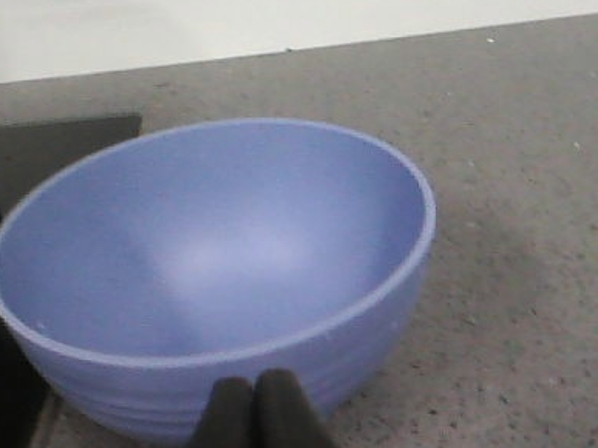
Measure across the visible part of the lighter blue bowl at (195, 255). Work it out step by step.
Physical span ≈ 13.0 cm
Opposite edges: (3, 321), (432, 234)
Span in the image = sqrt((432 - 3)^2 + (321 - 234)^2) = 438 px
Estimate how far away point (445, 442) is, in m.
0.256
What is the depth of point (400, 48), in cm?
56.4
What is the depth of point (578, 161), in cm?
40.3
